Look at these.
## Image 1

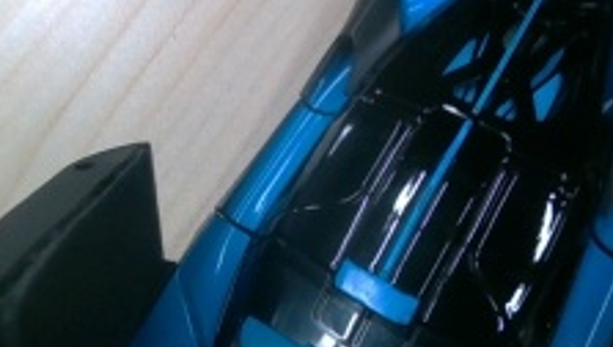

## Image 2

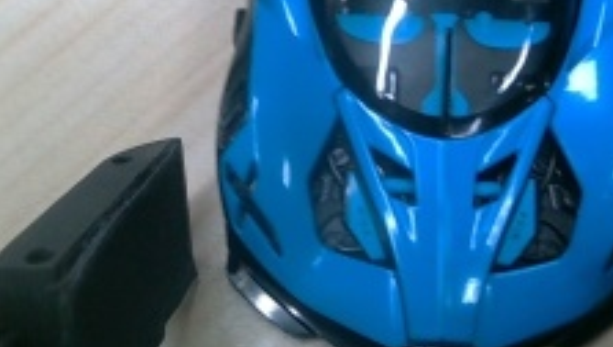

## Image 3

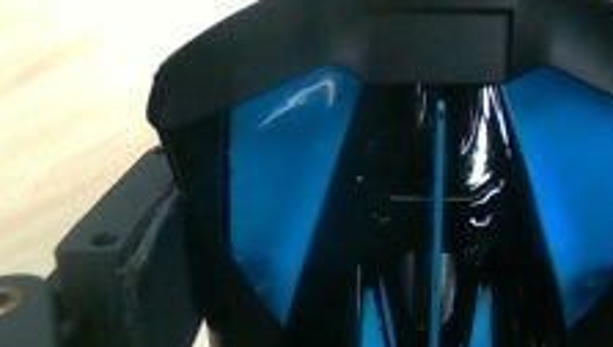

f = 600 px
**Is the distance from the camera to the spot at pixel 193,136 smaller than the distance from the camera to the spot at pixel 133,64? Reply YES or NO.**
YES.

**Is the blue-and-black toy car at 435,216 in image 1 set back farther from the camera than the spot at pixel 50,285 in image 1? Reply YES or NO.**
YES.

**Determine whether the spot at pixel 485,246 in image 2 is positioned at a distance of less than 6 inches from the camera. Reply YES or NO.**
YES.

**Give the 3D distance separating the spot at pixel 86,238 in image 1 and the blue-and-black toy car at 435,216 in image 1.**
Roughly 1.9 inches.

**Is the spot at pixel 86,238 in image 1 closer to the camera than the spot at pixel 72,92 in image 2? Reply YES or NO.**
YES.

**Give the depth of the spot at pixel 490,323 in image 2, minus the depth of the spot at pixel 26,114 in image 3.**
-7.7 inches.

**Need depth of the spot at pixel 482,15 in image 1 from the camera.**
Roughly 4.0 inches.

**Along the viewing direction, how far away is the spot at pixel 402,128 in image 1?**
Roughly 3.7 inches.

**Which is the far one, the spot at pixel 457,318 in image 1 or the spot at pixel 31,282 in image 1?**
The spot at pixel 457,318 in image 1.

